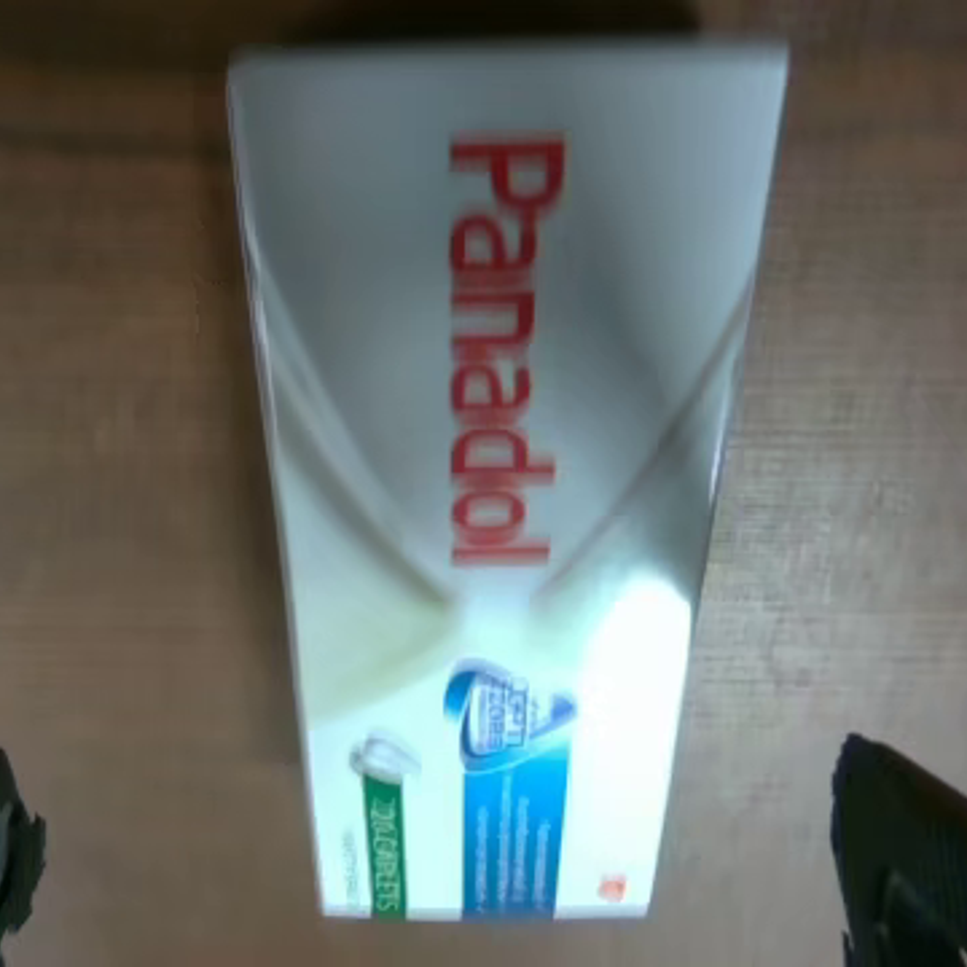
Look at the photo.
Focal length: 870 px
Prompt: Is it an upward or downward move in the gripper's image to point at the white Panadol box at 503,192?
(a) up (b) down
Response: a

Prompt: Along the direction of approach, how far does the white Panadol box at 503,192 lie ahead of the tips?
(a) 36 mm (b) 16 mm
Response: b

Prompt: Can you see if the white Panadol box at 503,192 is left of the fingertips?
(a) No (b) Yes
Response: a

